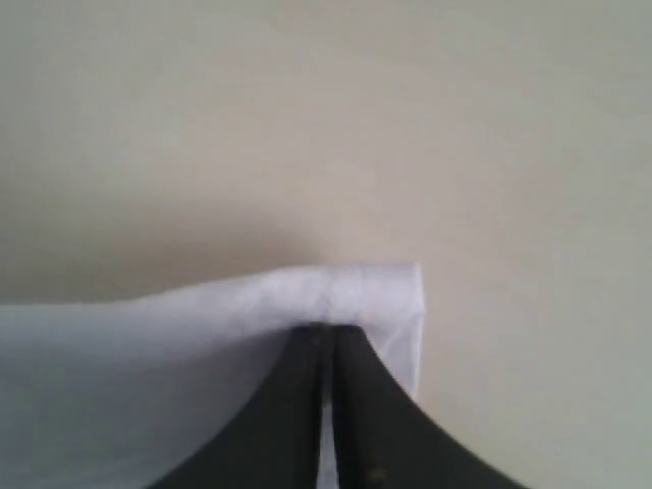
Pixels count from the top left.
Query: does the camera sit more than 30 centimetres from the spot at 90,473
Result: No.
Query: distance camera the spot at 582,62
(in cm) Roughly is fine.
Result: 18 centimetres.
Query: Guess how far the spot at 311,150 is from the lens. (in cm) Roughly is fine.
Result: 18 centimetres.
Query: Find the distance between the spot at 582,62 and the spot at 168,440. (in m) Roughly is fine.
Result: 0.18 metres.
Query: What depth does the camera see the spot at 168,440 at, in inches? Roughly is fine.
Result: 6 inches.
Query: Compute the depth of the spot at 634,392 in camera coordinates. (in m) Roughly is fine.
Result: 0.14 metres.
